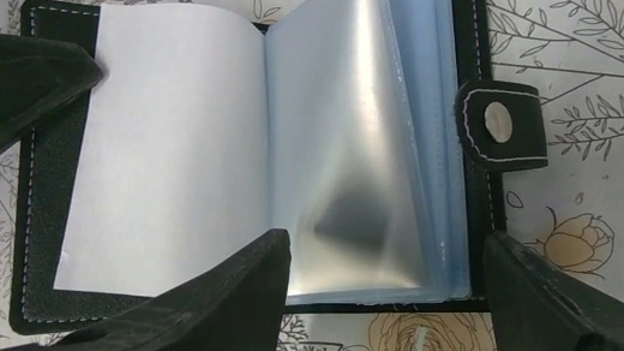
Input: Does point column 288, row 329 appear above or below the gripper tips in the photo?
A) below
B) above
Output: A) below
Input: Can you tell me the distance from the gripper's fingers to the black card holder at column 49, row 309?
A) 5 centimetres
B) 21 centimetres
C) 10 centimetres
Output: C) 10 centimetres
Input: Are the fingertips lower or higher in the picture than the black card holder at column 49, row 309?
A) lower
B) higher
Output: B) higher
